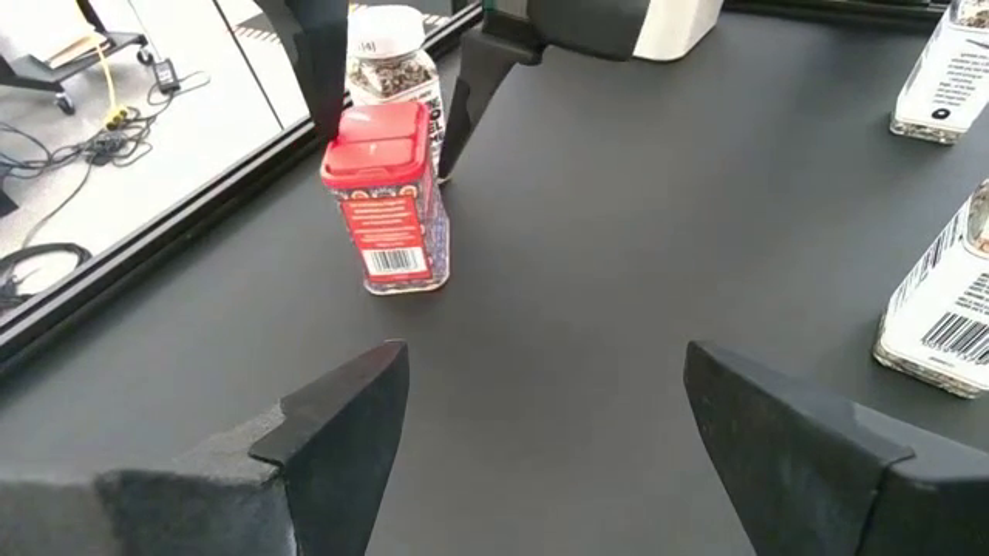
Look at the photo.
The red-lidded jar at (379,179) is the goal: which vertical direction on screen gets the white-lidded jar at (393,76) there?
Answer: Down
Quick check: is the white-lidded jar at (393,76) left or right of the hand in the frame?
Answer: Left
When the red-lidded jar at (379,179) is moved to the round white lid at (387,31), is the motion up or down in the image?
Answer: Up
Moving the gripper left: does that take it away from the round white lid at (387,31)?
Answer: No
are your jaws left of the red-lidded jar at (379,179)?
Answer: No
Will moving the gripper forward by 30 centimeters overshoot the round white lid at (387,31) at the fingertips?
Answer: Yes
